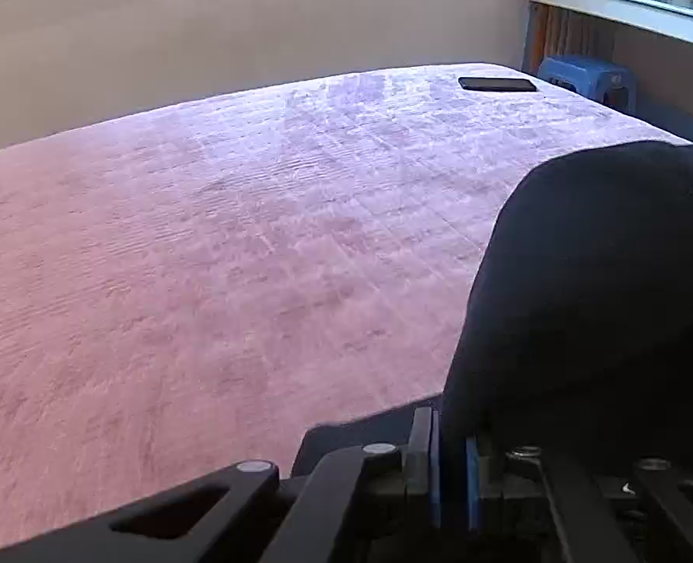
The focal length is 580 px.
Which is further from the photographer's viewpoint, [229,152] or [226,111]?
[226,111]

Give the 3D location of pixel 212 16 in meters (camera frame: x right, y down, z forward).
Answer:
(-0.440, -0.804, 1.633)

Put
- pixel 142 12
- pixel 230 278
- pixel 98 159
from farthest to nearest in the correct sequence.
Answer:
1. pixel 142 12
2. pixel 98 159
3. pixel 230 278

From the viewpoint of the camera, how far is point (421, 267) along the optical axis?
570mm

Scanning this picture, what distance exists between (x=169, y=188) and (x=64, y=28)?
111.5 centimetres

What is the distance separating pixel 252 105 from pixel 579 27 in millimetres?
1553

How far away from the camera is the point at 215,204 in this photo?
2.369 feet

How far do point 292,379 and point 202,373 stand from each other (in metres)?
0.077

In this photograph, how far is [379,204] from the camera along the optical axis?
691 mm

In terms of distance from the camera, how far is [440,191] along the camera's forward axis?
2.337 feet

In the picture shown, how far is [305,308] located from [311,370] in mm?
84

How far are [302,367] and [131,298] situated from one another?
0.212 meters

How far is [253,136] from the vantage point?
3.043ft

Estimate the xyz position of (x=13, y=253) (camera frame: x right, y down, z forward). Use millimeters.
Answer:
(-431, -35, 657)

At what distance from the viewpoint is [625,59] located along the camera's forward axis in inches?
81.66

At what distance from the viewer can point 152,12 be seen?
5.105 feet

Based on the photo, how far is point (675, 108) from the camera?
6.310 feet

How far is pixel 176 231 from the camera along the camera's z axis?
0.670 metres

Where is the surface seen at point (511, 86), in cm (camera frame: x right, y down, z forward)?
(33.3, -41.0, 113.1)

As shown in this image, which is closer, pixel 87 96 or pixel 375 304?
pixel 375 304

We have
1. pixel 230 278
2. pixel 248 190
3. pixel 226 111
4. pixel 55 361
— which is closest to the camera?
pixel 55 361

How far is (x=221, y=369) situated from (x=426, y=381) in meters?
0.166
